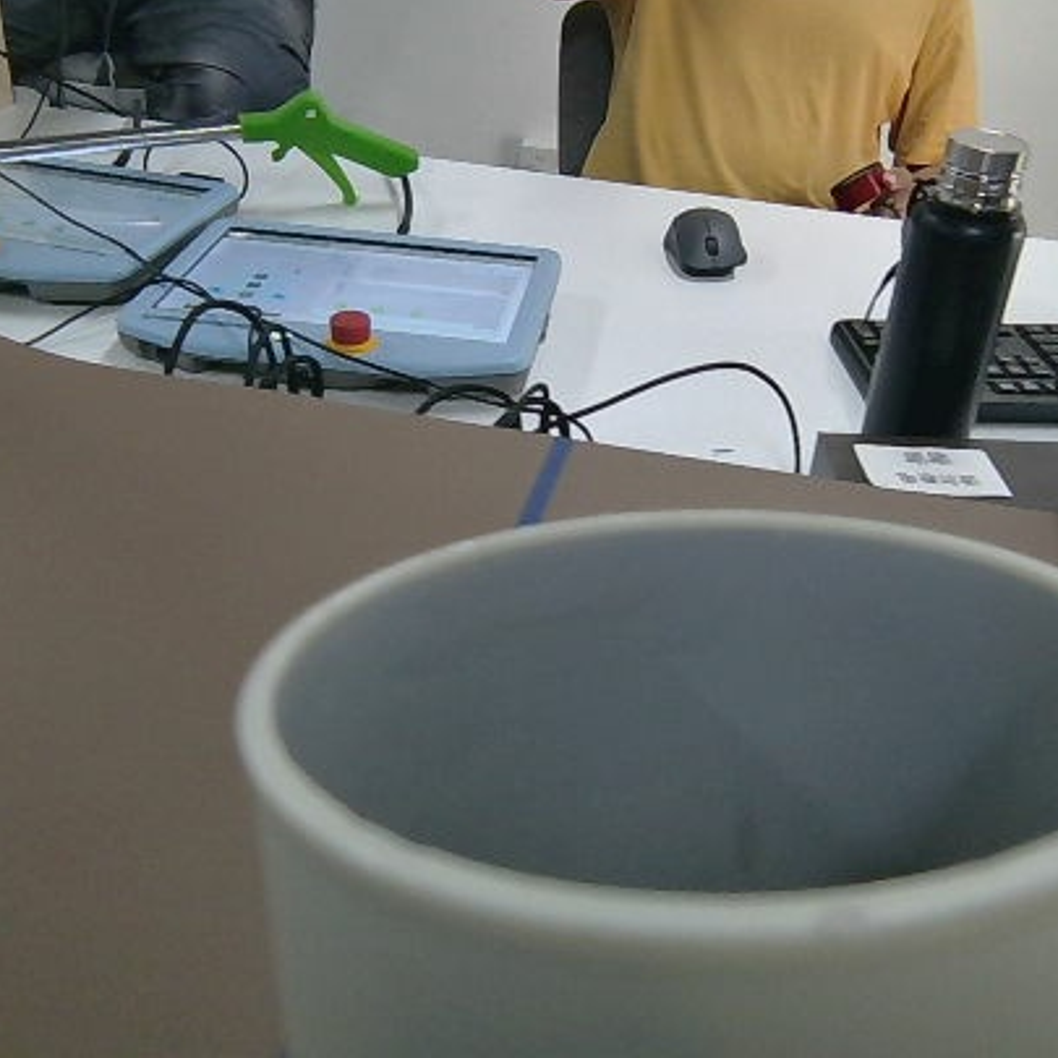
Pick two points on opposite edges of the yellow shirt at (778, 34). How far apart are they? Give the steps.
Real size ≈ 47.0 cm
Endpoints: (611, 12), (973, 60)
Apparent size = √((973 − 611)² + (60 − 12)²) = 365 px
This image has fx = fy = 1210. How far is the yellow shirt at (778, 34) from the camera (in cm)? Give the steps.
Distance = focal length × real size ÷ apparent size = 1210 × 47.0 ÷ 365 = 155.8 cm
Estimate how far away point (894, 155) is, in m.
1.593
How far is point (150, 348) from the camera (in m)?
0.853
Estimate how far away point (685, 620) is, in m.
0.143
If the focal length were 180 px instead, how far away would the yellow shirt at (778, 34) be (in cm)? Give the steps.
Distance = focal length × real size ÷ apparent size = 180 × 47.0 ÷ 365 = 23.2 cm
